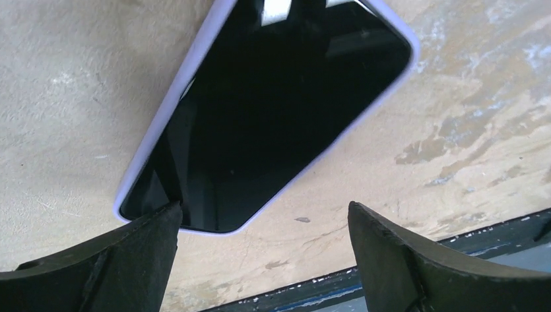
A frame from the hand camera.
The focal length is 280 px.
Measured from the camera, the closer of pixel (x=454, y=66) and pixel (x=234, y=261) is pixel (x=454, y=66).
Comparing how far pixel (x=404, y=299) and pixel (x=356, y=116) are from the camera, the farther is pixel (x=356, y=116).
Measured from the camera, the farther of pixel (x=490, y=231) and pixel (x=191, y=223) is pixel (x=490, y=231).
The estimated depth of pixel (x=211, y=93) from the camera is 11.2 cm.
A string stretched from pixel (x=490, y=231) to pixel (x=211, y=93) would measure 37.5 cm.
The 3D distance between pixel (x=191, y=223) and pixel (x=356, y=116) comes to 11.1 cm.
